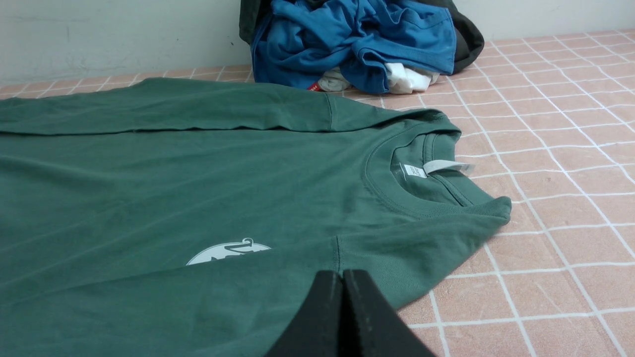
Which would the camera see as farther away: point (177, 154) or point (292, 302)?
Point (177, 154)
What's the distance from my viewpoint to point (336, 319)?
0.090 meters
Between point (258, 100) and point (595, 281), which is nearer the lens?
Point (595, 281)
